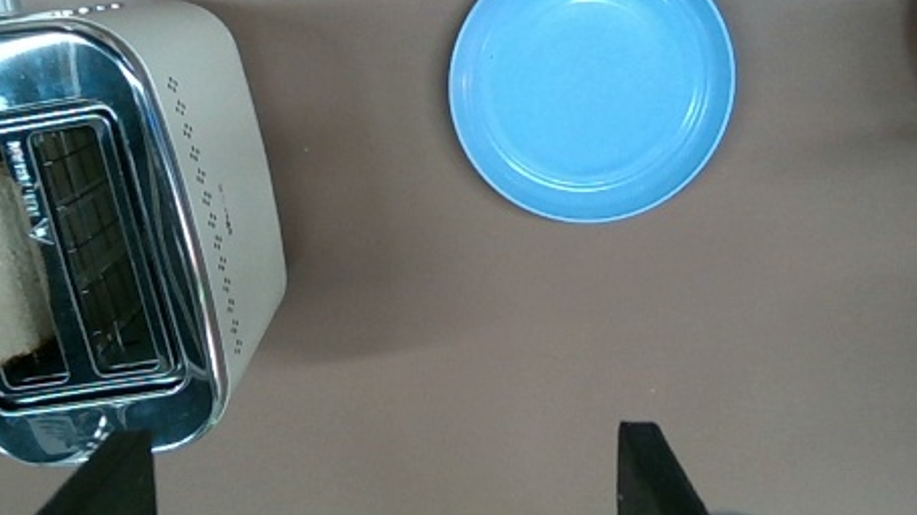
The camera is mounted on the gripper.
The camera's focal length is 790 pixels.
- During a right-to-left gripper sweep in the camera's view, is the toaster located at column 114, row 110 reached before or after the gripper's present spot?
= after
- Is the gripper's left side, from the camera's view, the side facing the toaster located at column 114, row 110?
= yes
